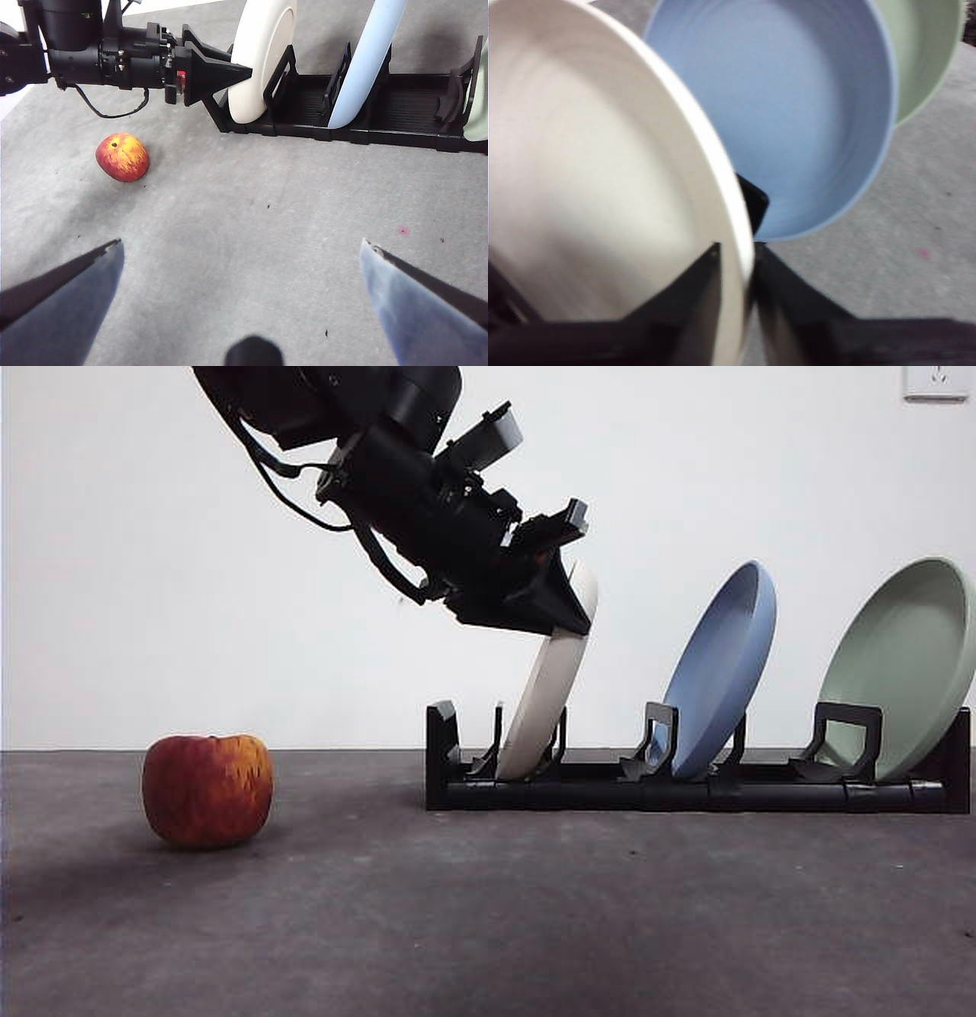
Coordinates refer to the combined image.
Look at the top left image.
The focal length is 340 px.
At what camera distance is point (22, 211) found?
23.64 inches

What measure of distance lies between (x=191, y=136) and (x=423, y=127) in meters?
0.34

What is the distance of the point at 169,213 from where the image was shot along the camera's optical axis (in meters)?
0.49

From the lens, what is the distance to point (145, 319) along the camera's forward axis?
407 millimetres

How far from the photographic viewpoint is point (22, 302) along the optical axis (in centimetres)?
7.6

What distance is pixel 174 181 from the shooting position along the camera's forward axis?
522mm

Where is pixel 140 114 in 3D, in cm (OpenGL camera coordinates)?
(-20.7, 12.9, -65.3)

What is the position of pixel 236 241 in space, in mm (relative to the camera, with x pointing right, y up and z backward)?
(-18, -75, -426)

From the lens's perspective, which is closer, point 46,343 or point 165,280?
point 46,343

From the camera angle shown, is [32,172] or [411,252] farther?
[32,172]

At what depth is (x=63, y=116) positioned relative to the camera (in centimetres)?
74.5

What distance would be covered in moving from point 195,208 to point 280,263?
15.2cm

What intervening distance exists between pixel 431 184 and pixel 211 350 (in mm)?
299

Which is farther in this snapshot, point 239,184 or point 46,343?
point 239,184

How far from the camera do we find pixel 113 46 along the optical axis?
324mm

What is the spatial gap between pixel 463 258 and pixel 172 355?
313mm

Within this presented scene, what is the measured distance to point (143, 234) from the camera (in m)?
0.48
